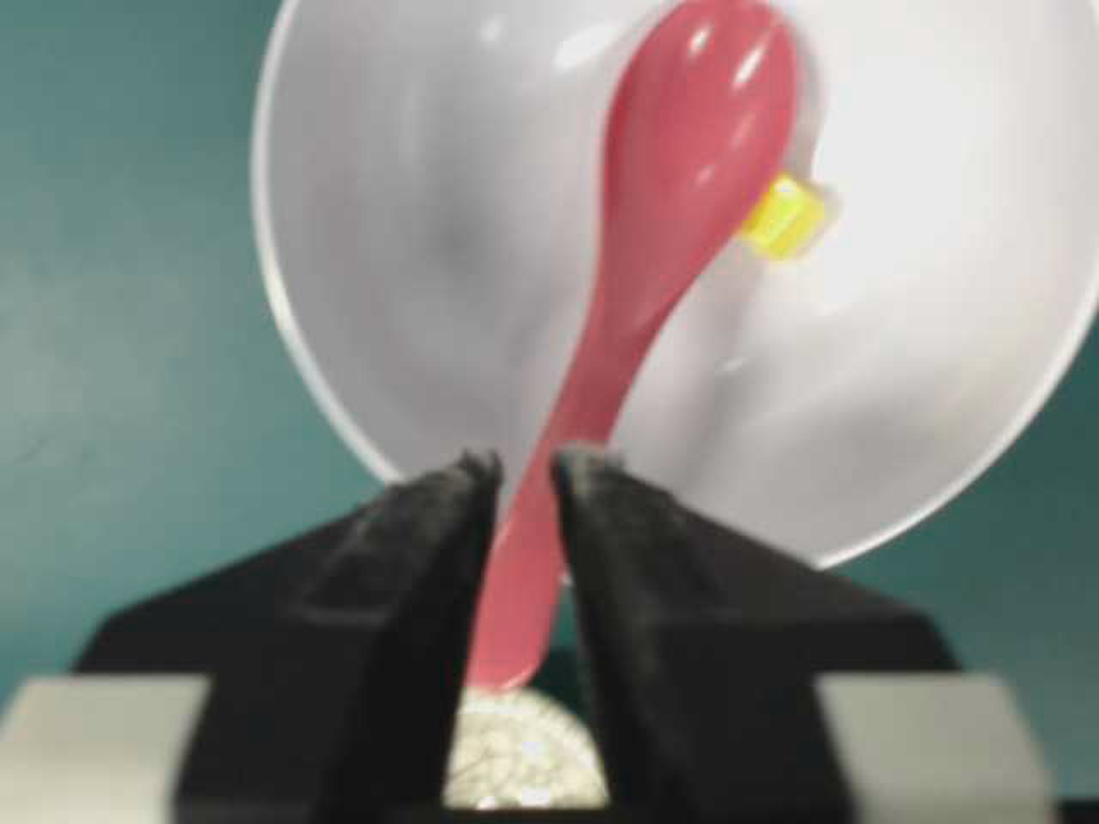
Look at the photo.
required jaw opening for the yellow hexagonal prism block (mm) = 14
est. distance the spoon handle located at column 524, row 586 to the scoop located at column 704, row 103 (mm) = 112
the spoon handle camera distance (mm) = 208
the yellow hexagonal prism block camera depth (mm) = 239
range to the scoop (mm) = 241
